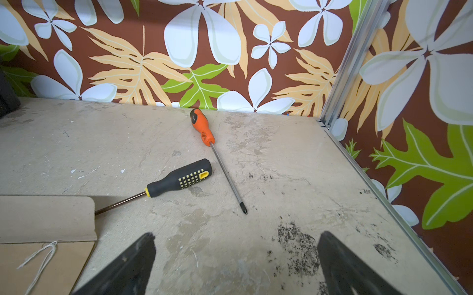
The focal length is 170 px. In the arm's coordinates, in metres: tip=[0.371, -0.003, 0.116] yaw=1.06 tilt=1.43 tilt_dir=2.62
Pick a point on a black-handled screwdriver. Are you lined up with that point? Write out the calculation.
Black-handled screwdriver: at (194, 172)
Where the gripper would land if lowered vertically: below the picture
Gap right in the picture ≈ -0.055 m
Gap up in the picture ≈ 0.129 m
Picture right, in the arm's axes = (cos(yaw), sin(yaw)) = (cos(1.06), sin(1.06)) = (0.489, 0.872)
Picture up, in the arm's axes = (-sin(yaw), cos(yaw)) = (-0.872, 0.489)
Move = gap right × picture right + gap up × picture up = -0.055 × (0.489, 0.872) + 0.129 × (-0.872, 0.489) = (-0.139, 0.015) m
New position = tip + move = (0.371, -0.003) + (-0.139, 0.015) = (0.232, 0.012) m
Length of the move = √((-0.139)² + 0.015²) = 0.140 m
Lined up (within 0.02 m)? 0.140 ≥ 0.02, so no
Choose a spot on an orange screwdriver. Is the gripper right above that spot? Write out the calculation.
Orange screwdriver: at (197, 117)
Where the gripper would land if lowered vertically: below the picture
Gap right in the picture ≈ -0.078 m
Gap up in the picture ≈ 0.275 m
Picture right, in the arm's axes = (cos(yaw), sin(yaw)) = (cos(1.06), sin(1.06)) = (0.489, 0.872)
Picture up, in the arm's axes = (-sin(yaw), cos(yaw)) = (-0.872, 0.489)
Move = gap right × picture right + gap up × picture up = -0.078 × (0.489, 0.872) + 0.275 × (-0.872, 0.489) = (-0.278, 0.066) m
New position = tip + move = (0.371, -0.003) + (-0.278, 0.066) = (0.093, 0.063) m
Length of the move = √((-0.278)² + 0.066²) = 0.286 m
Lined up (within 0.02 m)? 0.286 ≥ 0.02, so no
